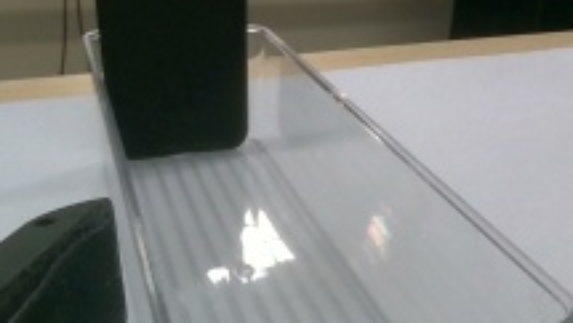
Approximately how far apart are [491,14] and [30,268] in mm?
1620

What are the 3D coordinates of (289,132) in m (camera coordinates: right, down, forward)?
(0.002, -0.016, 0.320)

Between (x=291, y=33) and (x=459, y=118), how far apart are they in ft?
4.587

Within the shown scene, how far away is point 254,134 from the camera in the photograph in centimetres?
36.9

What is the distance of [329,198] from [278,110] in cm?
6.9

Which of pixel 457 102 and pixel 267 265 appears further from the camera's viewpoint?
pixel 457 102

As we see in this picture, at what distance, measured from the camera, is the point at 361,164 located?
9.49 inches

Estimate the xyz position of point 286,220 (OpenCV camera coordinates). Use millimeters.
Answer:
(1, 31, 301)

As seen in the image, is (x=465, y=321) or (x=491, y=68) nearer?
(x=465, y=321)

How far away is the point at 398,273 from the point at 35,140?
0.248 metres

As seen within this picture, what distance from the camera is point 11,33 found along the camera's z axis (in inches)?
56.18

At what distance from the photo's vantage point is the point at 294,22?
175.9 cm

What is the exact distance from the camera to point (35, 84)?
1.615ft

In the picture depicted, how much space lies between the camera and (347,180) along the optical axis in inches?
10.10

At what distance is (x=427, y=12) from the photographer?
6.422 ft

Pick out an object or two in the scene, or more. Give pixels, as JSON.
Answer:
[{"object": "clear tray", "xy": [339, 305]}]

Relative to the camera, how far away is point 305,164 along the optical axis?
305 millimetres

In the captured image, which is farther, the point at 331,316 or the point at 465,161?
the point at 465,161
